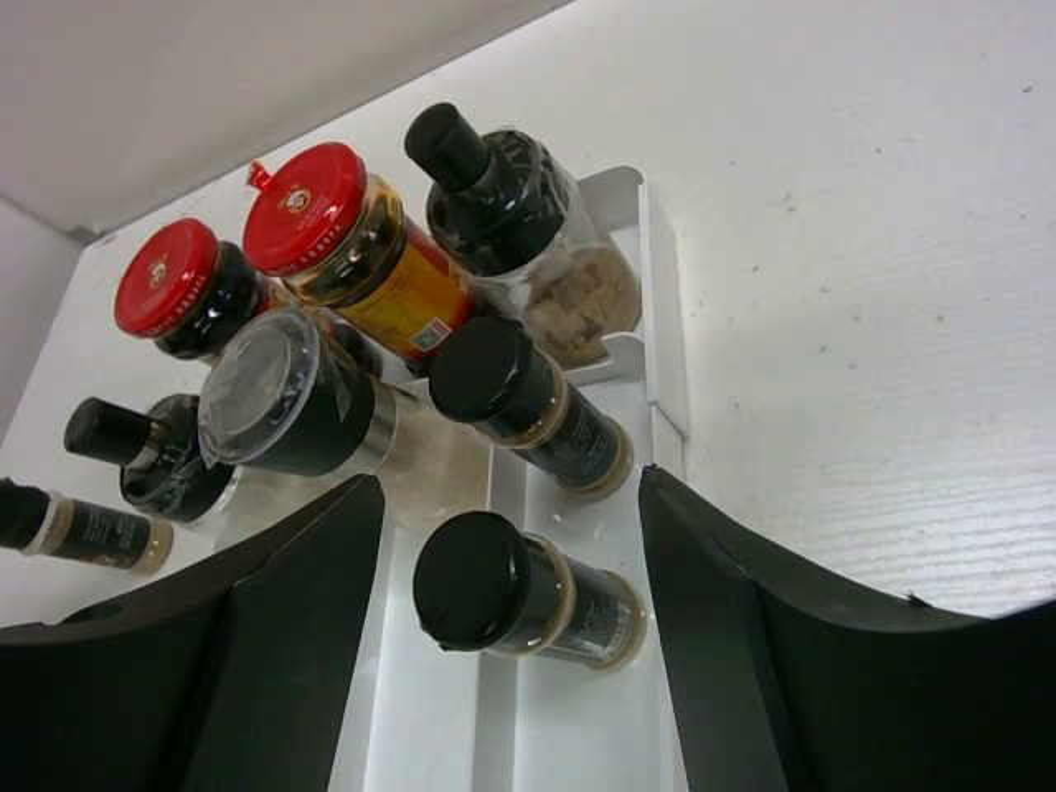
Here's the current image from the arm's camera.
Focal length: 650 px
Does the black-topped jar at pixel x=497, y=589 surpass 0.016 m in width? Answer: yes
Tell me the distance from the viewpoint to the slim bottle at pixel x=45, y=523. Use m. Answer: around 0.382 m
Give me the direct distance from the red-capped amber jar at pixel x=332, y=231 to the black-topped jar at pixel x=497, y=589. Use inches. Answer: around 6.3 in
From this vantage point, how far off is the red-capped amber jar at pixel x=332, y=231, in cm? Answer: around 26.1 cm
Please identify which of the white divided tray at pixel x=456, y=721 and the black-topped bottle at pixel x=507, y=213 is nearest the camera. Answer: the black-topped bottle
